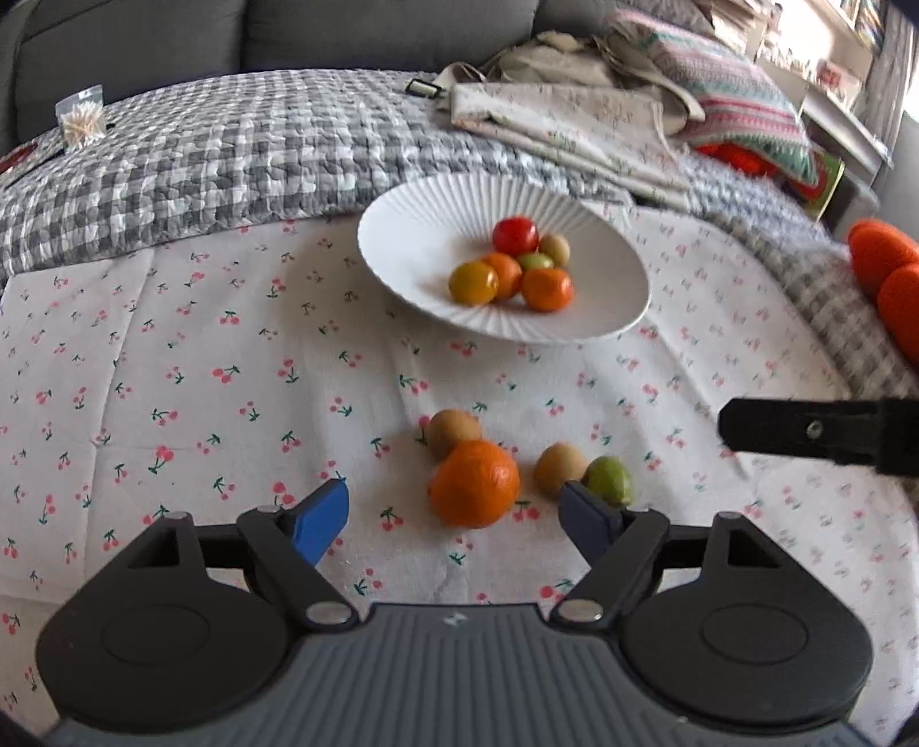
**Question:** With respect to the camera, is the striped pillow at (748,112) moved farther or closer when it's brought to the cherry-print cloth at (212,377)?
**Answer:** closer

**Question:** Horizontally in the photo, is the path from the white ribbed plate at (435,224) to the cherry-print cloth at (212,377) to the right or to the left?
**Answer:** left

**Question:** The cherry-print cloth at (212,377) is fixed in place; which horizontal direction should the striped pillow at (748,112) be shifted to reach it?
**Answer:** left

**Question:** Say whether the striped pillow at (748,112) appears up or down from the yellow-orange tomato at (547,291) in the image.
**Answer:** up

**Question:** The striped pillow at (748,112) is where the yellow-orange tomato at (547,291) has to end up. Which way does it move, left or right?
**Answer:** right

